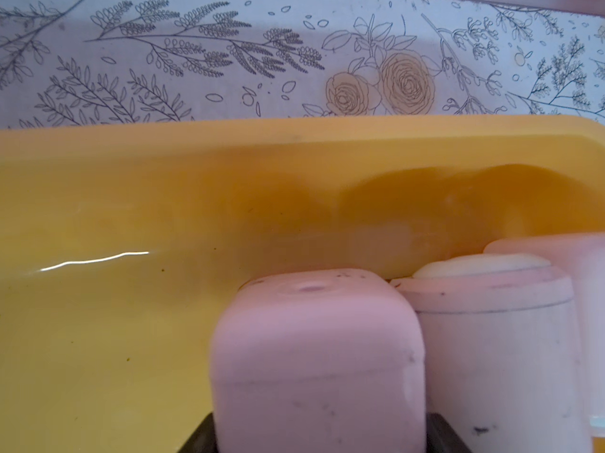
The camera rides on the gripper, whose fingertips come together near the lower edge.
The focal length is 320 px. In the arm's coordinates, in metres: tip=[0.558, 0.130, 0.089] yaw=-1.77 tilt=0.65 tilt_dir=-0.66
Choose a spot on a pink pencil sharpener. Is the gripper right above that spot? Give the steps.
Pink pencil sharpener: pixel (320, 368)
Going straight down, the gripper lands at: (320, 435)
Gap right in the image: about -0.009 m
Gap up in the image: about 0.025 m
Image right, in the arm's axes = (cos(yaw), sin(yaw)) = (cos(-1.77), sin(-1.77)) = (-0.198, -0.980)
Image up, in the arm's axes = (-sin(yaw), cos(yaw)) = (0.980, -0.198)
Move = gap right * image right + gap up * image up = -0.009 * (-0.198, -0.980) + 0.025 * (0.980, -0.198) = (0.026, 0.004) m
Target = tip + move = (0.558, 0.130) + (0.026, 0.004) = (0.584, 0.134) m
Length of the move = sqrt(0.026^2 + 0.004^2) = 0.026 m
Lined up (within 0.02 m)? 0.026 >= 0.02, so no
